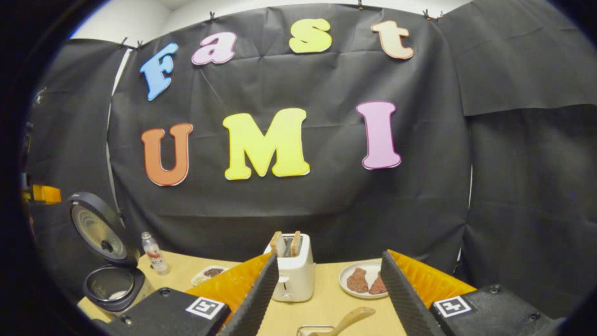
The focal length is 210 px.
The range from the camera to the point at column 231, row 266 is 70.2cm.
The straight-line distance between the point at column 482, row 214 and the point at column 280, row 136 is 100.5cm.
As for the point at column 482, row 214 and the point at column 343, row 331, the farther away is the point at column 482, row 214.
